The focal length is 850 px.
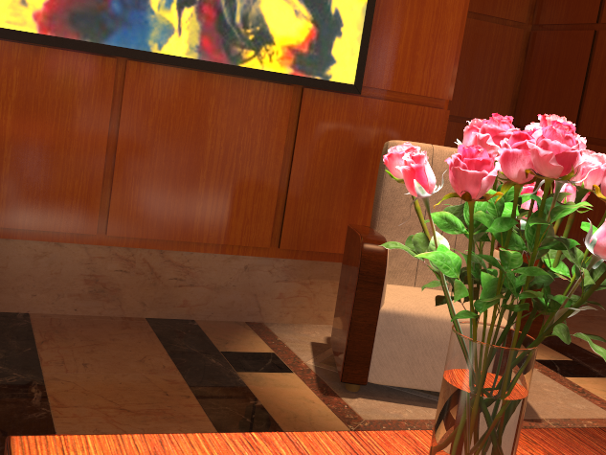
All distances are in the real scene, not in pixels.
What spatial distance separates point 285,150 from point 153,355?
1.14 metres

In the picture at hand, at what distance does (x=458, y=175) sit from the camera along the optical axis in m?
0.99

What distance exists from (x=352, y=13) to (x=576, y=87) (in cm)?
299

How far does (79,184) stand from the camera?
357 cm

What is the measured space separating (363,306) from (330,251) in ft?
2.93

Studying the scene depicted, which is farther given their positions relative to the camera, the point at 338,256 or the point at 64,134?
the point at 338,256

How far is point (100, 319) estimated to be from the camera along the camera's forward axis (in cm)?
370

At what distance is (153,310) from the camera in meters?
3.84

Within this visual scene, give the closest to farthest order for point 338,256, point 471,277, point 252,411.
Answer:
point 471,277, point 252,411, point 338,256

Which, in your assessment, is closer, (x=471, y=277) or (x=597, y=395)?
(x=471, y=277)

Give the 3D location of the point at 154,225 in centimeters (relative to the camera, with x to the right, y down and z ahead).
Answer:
(-65, -1, 372)

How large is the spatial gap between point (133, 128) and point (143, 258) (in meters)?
0.58

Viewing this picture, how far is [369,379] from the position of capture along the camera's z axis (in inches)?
128

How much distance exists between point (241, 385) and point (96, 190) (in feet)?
3.54

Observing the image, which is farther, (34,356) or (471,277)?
(34,356)

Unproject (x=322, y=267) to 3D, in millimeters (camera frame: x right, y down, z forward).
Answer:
(93, 194, 4099)

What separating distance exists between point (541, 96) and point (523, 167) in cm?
584

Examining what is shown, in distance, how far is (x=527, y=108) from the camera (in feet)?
22.0

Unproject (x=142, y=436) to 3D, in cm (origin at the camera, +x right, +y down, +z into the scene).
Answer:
(-26, 33, 135)

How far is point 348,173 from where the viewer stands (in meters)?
4.01

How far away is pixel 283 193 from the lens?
3.93 meters

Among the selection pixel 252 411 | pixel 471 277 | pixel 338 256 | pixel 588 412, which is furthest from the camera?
pixel 338 256

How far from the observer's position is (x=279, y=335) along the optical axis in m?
3.87
